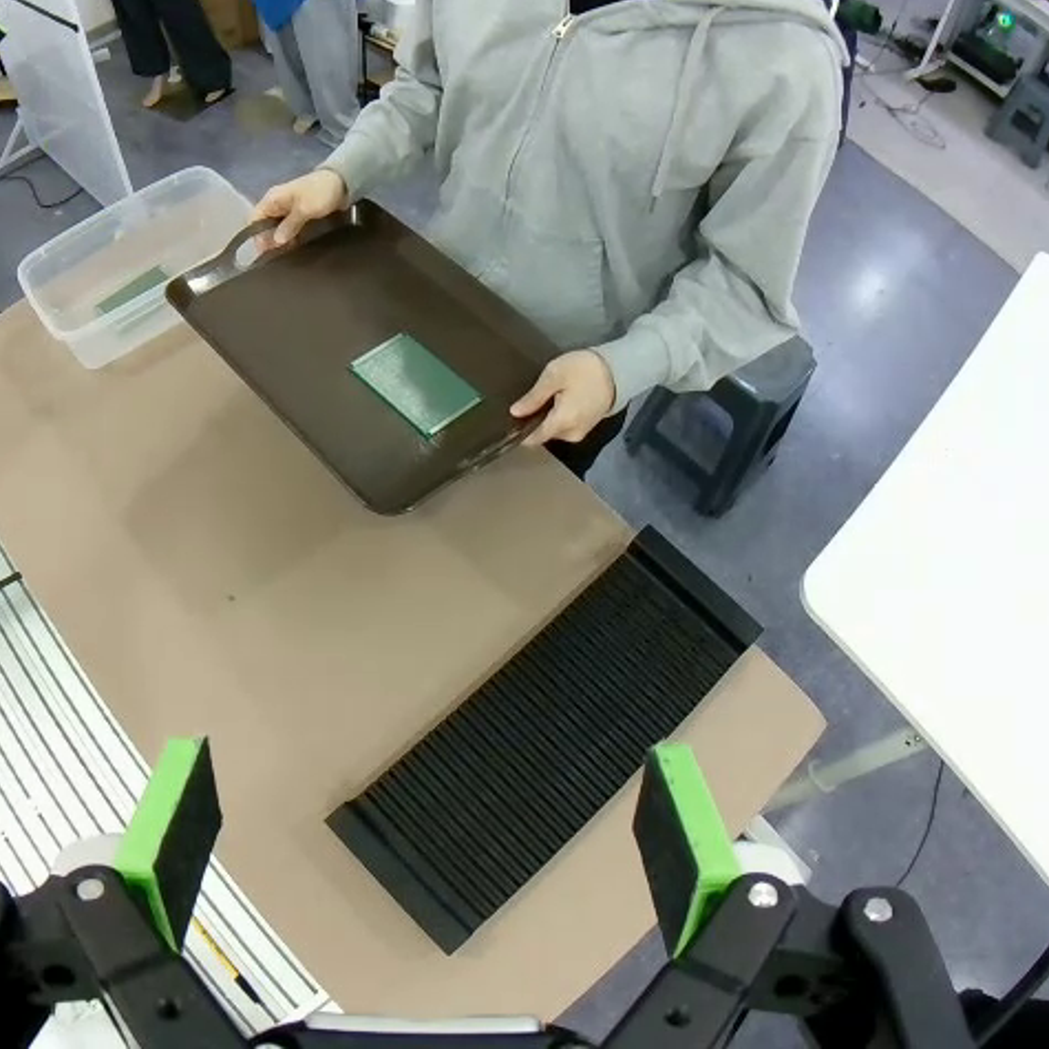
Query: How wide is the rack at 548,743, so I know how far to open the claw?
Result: About 17.5 centimetres across.
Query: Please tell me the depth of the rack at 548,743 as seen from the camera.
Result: Close to 78.5 centimetres.
